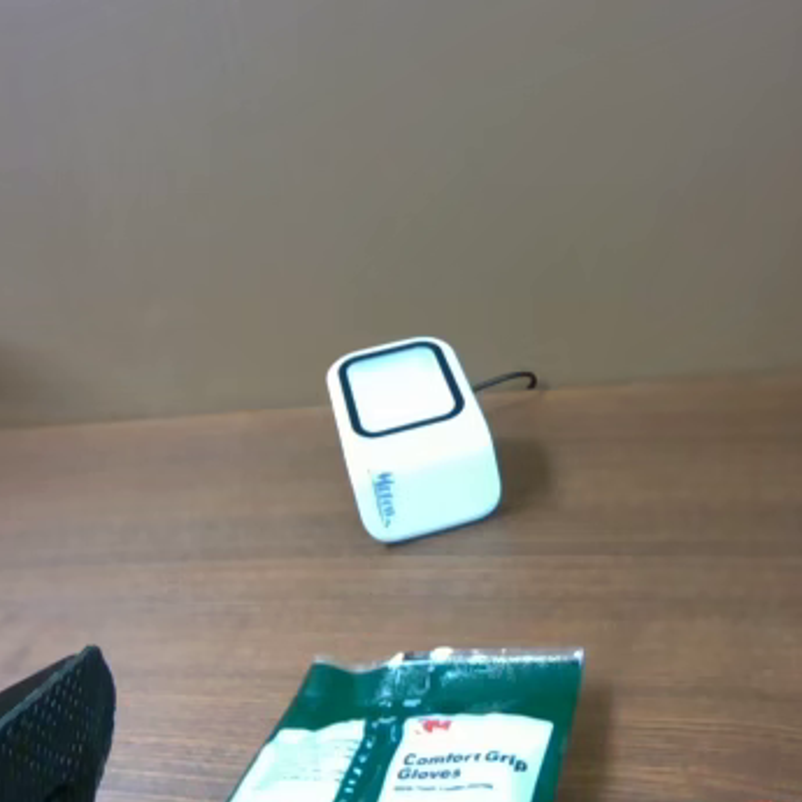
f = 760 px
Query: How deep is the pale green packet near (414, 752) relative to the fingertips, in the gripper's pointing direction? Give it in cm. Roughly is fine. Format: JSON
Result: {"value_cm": 14}
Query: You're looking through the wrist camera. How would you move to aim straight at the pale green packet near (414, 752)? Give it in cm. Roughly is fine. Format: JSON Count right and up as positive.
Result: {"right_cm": -2, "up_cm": -17}
